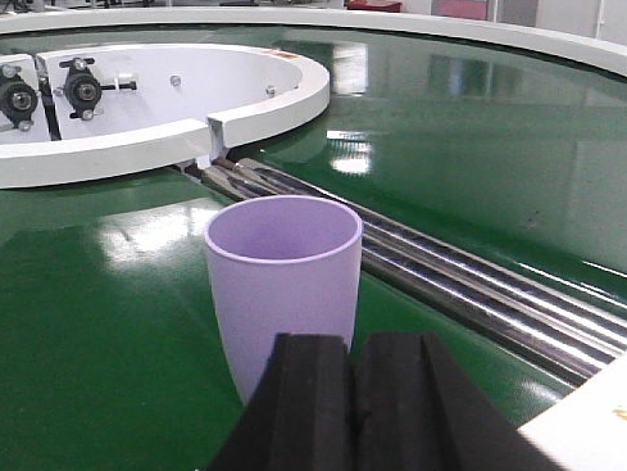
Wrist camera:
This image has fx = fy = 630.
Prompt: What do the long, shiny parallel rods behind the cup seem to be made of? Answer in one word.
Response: Metal

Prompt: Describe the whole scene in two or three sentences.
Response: A plain lilac cup is on a shiny green surface, with the dark gripper in front of it at the bottom of the view. Behind the cup, long dark rods or rails run across the surface. A curved white structure with dark round fittings is at the upper left.

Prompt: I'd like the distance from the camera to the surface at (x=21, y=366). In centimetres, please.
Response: Roughly 38.7cm from the viewpoint.

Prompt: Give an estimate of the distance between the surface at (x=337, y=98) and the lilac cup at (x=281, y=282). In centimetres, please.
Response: Roughly 69.5cm in a straight line.

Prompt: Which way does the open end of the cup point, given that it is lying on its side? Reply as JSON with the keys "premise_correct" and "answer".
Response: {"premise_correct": false, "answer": "The cup is not on its side; it is standing upright with its open end facing up."}

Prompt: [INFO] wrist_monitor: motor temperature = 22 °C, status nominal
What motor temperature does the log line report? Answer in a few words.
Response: 22 °C

